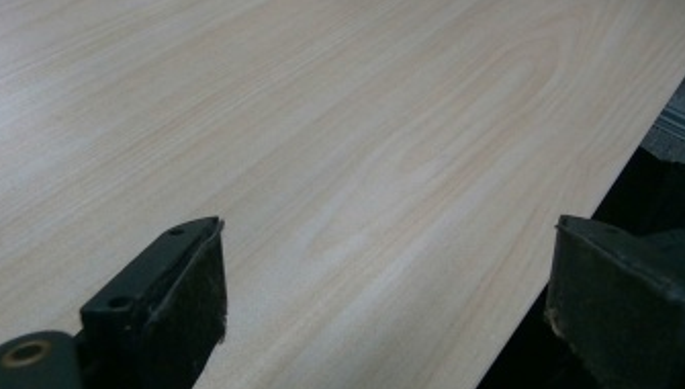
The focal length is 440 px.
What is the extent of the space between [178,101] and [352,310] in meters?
0.12

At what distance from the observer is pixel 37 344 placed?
0.06 m

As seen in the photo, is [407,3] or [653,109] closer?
[653,109]

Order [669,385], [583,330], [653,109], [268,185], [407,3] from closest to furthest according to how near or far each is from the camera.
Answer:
1. [669,385]
2. [583,330]
3. [268,185]
4. [653,109]
5. [407,3]

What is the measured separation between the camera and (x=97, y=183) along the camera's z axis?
164mm

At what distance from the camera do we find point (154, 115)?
186 mm

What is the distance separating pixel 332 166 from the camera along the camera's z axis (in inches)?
6.89

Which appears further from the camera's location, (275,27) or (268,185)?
(275,27)

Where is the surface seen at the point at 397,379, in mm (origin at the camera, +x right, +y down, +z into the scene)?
(16, 55, 128)

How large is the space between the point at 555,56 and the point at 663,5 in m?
0.10

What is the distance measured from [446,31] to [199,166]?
147 mm

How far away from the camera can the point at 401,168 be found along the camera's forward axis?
176mm

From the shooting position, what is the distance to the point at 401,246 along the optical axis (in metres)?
0.15

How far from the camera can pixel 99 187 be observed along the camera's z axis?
163 mm

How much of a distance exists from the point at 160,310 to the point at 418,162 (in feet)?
0.42

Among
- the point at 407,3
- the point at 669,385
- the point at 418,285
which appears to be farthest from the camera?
the point at 407,3

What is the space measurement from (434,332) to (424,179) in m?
0.06

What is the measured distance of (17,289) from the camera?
138mm

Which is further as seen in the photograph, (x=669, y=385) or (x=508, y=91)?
(x=508, y=91)

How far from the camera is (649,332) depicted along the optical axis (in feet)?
0.22

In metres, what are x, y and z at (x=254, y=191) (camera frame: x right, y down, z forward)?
(-0.033, -0.001, 0.166)

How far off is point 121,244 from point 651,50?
27.2cm

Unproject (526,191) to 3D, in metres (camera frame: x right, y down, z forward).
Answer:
(0.073, -0.001, 0.173)
